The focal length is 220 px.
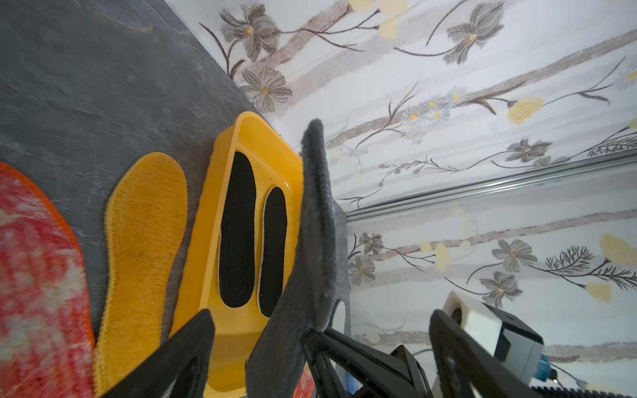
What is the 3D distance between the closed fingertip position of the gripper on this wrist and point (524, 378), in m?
0.114

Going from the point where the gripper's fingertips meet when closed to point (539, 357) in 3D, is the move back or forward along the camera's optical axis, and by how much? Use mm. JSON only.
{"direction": "forward", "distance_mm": 21}

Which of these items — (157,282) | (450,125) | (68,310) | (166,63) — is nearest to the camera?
(68,310)

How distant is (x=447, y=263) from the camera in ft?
2.517

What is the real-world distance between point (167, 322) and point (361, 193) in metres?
0.694

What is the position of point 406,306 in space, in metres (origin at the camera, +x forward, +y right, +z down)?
(0.752, 0.278, 0.348)

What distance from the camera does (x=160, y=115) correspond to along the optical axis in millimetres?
287

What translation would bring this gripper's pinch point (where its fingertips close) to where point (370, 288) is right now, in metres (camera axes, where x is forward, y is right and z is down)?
(0.714, 0.170, 0.262)

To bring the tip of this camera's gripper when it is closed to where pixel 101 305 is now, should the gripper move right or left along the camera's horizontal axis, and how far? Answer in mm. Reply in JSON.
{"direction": "left", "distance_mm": 202}

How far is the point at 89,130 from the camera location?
219 millimetres

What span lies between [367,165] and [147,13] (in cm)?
57.8

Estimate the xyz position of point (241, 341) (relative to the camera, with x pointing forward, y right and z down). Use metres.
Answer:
(0.324, -0.121, 0.199)

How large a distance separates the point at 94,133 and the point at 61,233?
97 millimetres

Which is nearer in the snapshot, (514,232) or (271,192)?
(271,192)

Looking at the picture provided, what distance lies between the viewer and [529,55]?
445mm

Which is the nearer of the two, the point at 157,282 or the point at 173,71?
the point at 157,282

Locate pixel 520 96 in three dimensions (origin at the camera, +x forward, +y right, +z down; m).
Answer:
(0.525, 0.465, -0.221)

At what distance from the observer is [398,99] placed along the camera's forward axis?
0.523 m

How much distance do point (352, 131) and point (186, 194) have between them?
43.0 cm

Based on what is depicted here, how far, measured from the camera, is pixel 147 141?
267mm

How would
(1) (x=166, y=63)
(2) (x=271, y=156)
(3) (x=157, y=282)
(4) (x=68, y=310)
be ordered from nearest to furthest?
(4) (x=68, y=310)
(3) (x=157, y=282)
(1) (x=166, y=63)
(2) (x=271, y=156)

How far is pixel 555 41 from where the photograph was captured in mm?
425

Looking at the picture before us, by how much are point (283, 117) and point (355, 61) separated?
205 mm

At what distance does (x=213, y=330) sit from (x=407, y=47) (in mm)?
510

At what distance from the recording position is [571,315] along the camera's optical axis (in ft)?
2.012

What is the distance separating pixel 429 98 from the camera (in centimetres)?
52.4

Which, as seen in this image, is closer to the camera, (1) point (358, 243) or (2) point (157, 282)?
(2) point (157, 282)
